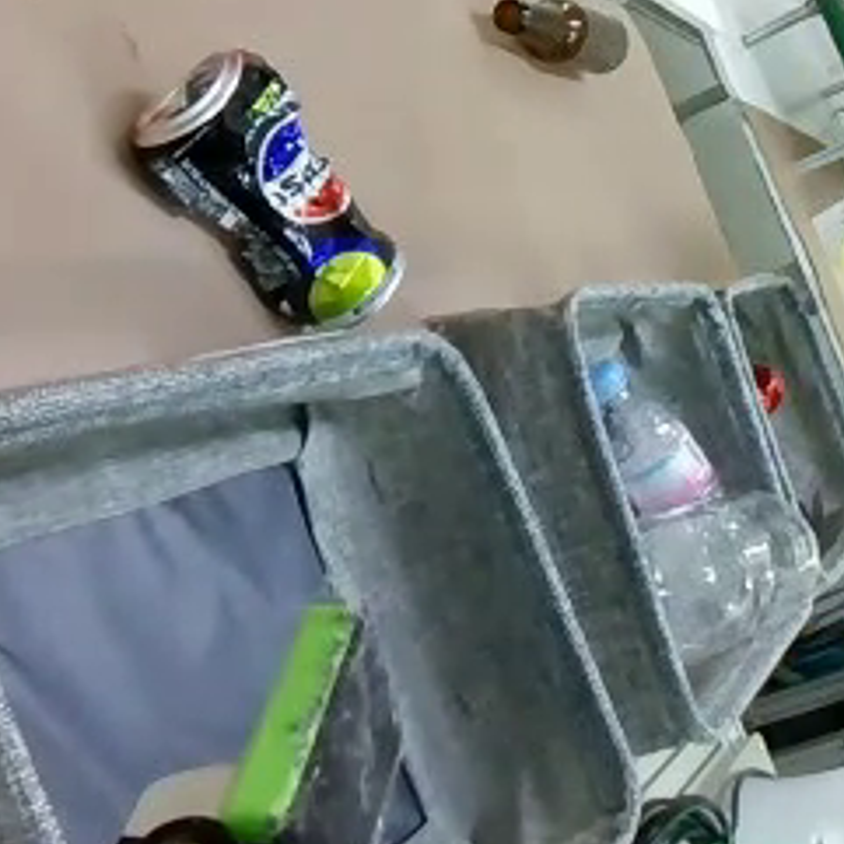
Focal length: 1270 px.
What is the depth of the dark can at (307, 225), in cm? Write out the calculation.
Physical size ≈ 12.9 cm
Endpoints: (175, 93), (383, 301)
Size in the image = √((383 - 175)² + (301 - 93)²) = 294 px
Distance = focal length × physical size / size in the image = 1270 × 12.9 / 294 = 55.7 cm
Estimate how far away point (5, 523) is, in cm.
36.7
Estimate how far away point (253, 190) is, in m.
0.52
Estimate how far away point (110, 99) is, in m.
0.52
